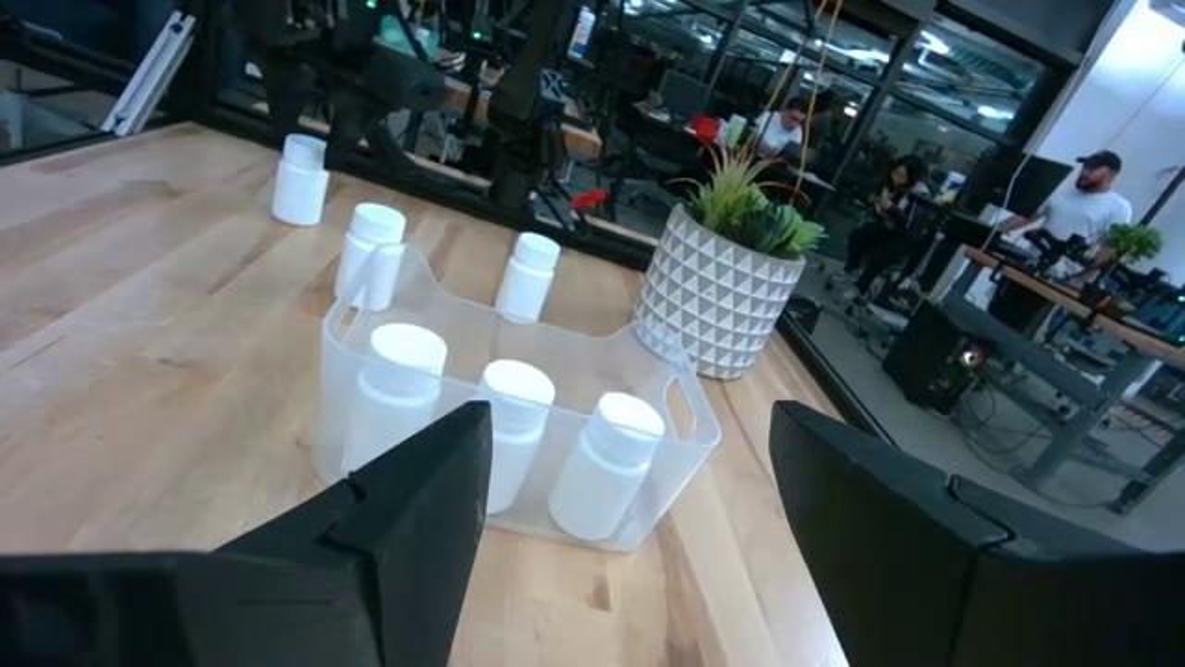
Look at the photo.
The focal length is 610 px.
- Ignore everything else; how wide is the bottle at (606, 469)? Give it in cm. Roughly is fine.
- 4 cm
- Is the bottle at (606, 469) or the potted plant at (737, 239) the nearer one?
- the bottle
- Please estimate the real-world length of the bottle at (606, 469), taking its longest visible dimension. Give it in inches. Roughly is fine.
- 3 in
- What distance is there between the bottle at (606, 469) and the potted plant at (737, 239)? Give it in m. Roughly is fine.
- 0.30 m
